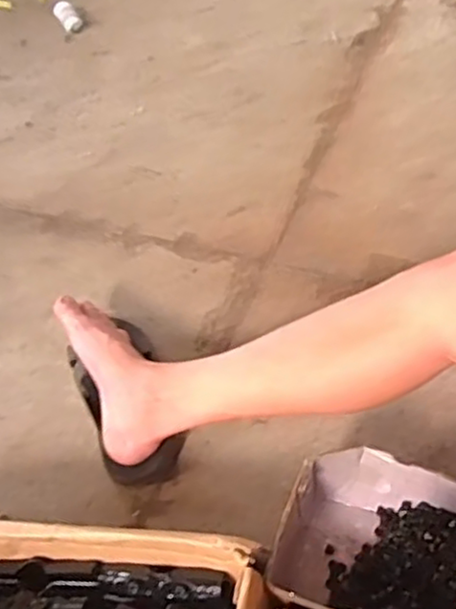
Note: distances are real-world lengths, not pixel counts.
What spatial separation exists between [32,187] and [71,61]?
0.32m

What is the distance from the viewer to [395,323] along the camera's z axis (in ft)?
2.05

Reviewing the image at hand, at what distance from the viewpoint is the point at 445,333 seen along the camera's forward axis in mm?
595

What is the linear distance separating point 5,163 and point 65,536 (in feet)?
2.44

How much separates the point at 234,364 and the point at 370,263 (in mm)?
320

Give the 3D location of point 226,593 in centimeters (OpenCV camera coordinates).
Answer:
(-0.1, 27.2, 63.5)

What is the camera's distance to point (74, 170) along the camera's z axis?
1.17m

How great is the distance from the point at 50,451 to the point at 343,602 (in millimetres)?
399

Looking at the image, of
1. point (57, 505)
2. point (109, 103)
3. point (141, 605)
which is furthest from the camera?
point (109, 103)

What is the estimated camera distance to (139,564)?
67.3 cm

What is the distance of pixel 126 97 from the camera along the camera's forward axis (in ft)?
4.17

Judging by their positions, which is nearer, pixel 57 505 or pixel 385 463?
pixel 385 463

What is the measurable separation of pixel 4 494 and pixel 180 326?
0.29 m

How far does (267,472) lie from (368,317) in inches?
9.62

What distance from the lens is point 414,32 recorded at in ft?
4.14

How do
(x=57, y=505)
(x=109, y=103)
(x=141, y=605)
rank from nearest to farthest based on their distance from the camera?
(x=141, y=605) < (x=57, y=505) < (x=109, y=103)

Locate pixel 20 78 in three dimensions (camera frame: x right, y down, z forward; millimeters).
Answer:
(-355, -389, 1360)

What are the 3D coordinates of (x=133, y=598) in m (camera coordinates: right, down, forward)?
(-0.089, 0.286, 0.665)

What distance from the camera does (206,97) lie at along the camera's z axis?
1243mm

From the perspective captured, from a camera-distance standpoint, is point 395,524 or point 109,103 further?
point 109,103

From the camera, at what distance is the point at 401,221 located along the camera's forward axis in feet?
3.22

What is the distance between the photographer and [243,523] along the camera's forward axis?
0.75 metres
